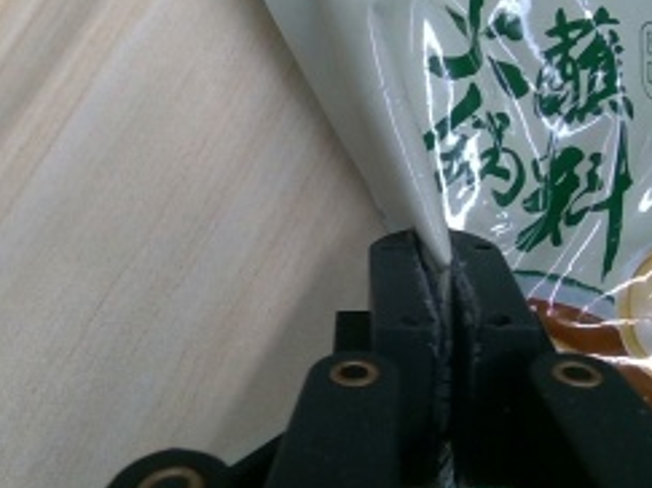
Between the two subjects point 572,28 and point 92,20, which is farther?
point 92,20

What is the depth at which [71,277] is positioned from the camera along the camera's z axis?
117 mm

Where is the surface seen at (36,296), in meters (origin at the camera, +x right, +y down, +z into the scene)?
(-0.055, 0.010, 0.116)

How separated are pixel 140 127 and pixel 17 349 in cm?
5.0

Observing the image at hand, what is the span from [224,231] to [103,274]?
0.024 m

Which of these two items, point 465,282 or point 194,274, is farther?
point 194,274

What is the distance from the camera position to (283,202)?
12.3cm

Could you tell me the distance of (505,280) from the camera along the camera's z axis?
0.081 meters

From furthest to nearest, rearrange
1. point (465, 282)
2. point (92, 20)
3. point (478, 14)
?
point (92, 20) > point (478, 14) > point (465, 282)

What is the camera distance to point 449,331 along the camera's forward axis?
8.2 cm

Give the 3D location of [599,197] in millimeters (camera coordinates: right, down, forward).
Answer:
(54, -9, 110)

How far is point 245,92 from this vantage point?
0.429 feet

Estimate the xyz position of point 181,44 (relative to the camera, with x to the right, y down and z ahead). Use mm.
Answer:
(-32, -45, 134)

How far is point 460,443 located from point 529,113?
67mm

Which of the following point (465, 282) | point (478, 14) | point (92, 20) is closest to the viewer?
point (465, 282)

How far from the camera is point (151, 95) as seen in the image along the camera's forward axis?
0.130 m

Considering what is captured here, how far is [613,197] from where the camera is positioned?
0.360 ft

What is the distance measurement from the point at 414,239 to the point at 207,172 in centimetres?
5.2

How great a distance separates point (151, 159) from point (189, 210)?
0.014 m

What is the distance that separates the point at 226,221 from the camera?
0.122m

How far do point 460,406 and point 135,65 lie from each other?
0.332 ft

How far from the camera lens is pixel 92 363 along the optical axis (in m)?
0.112

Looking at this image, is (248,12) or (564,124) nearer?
(564,124)
